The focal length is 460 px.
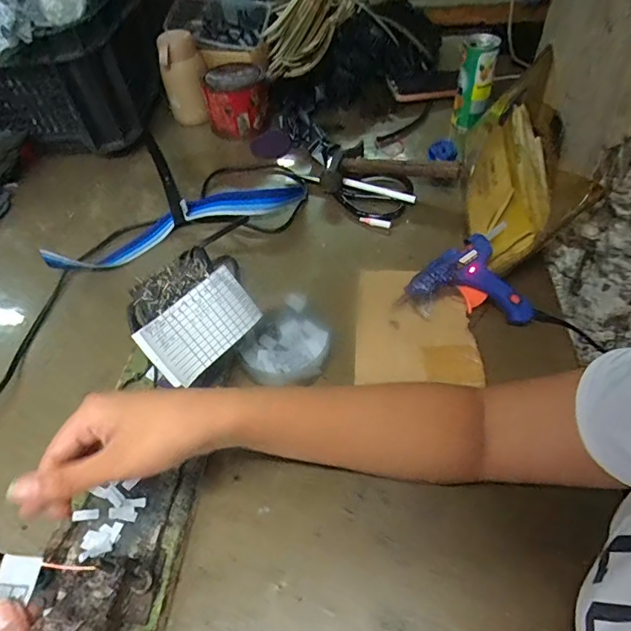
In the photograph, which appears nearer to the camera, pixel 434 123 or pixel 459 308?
pixel 459 308

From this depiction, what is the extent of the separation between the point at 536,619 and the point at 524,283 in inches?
12.83

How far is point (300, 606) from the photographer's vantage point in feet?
1.15

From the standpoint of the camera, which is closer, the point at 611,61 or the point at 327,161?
the point at 611,61

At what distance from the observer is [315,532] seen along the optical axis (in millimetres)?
385

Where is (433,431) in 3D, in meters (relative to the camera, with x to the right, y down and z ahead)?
(0.085, 0.084, 0.333)

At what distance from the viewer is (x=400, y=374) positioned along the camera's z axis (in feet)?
1.55

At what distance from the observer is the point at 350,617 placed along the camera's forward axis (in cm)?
34.4

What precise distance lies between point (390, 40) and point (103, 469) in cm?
87.2

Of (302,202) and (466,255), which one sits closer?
(466,255)

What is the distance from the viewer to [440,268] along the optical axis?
489 millimetres

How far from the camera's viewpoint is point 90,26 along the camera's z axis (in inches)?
26.59

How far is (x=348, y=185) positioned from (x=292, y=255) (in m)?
0.15

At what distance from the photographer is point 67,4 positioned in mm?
633

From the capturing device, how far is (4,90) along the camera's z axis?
2.353ft

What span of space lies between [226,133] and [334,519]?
25.34 inches

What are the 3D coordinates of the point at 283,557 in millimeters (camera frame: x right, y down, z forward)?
(-26, 196, 372)

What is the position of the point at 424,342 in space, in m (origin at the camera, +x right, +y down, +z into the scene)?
(0.117, 0.029, 0.493)

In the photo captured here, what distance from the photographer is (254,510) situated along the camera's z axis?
39.5 centimetres

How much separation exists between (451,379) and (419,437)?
0.488ft

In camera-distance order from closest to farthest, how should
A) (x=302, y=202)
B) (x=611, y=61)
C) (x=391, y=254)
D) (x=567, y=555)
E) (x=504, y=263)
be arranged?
1. (x=567, y=555)
2. (x=611, y=61)
3. (x=504, y=263)
4. (x=391, y=254)
5. (x=302, y=202)

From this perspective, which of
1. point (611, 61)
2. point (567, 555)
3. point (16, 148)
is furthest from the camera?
point (16, 148)

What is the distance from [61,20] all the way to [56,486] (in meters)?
0.66
